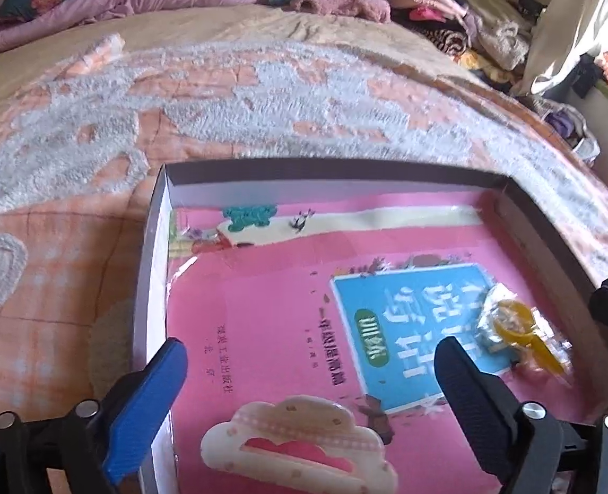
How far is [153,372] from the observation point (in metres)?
0.09

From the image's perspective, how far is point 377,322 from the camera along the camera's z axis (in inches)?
6.81

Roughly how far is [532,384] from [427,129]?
1.088 ft

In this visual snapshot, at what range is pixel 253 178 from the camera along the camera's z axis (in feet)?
0.70

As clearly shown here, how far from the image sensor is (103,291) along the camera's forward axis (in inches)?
6.36

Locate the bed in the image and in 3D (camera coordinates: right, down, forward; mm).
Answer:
[44, 140], at (-279, -116, 255)

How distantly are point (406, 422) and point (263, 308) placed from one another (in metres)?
0.10

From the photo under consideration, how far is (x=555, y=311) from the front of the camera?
0.670 feet

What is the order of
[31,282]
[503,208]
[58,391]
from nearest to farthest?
[58,391], [31,282], [503,208]

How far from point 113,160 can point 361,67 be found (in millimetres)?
472

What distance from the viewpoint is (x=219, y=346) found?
0.15 metres

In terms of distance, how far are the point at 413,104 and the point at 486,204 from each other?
9.60 inches

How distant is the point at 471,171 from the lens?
25.4 cm

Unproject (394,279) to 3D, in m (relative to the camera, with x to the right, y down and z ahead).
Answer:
(0.056, 0.020, 0.196)

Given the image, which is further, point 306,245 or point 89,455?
point 306,245

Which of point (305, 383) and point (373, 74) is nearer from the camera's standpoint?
point (305, 383)

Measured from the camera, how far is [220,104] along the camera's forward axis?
332mm

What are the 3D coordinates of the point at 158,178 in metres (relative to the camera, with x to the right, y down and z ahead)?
(-0.087, -0.042, 0.181)
